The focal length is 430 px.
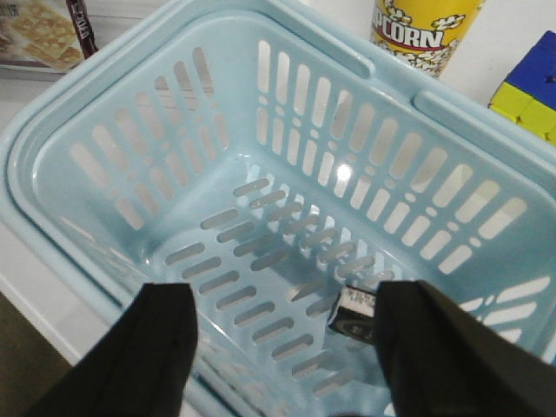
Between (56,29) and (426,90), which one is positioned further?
(56,29)

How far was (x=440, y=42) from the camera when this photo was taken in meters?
0.415

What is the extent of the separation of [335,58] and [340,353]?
237 millimetres

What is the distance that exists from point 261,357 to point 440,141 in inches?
8.85

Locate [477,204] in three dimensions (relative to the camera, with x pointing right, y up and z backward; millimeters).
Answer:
(137, -4, -292)

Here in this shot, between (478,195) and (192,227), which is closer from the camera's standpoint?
(478,195)

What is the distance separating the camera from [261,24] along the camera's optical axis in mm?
305

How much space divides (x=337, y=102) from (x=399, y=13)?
150mm

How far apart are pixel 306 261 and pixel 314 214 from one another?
0.050 metres

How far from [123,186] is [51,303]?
0.463 ft

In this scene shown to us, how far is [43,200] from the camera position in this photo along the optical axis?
25.4cm

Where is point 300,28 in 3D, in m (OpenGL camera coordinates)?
(0.017, 0.116, -0.293)

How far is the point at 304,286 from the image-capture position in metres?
0.389

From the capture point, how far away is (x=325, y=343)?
0.367 meters

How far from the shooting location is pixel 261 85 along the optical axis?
36.2cm

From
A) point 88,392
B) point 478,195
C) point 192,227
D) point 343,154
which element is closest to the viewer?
point 88,392

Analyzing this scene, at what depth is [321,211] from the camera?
422mm

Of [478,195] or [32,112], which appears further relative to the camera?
[478,195]

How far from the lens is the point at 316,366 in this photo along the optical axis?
35.9 centimetres

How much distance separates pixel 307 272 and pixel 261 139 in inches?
5.45

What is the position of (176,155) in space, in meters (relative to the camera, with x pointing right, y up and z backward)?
(-0.086, 0.038, -0.373)

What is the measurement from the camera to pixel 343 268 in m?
0.396

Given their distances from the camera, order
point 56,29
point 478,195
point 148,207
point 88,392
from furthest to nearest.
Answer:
point 56,29
point 148,207
point 478,195
point 88,392
